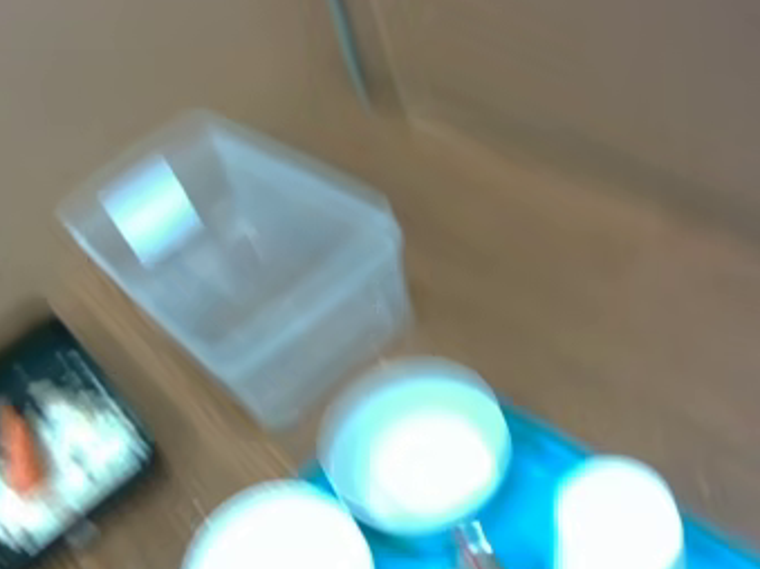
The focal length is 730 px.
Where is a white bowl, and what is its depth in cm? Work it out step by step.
Position in the image: (415, 444)
Edge pixels: (334, 488), (498, 405)
Apparent size = sqrt((498 - 334)^2 + (488 - 405)^2) = 184 px
Physical size ≈ 12.4 cm
Depth = focal length * physical size / apparent size = 730 * 12.4 / 184 = 49.2 cm
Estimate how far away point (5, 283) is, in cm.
82.8
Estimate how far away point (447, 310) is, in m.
0.598
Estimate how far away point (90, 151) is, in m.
0.795
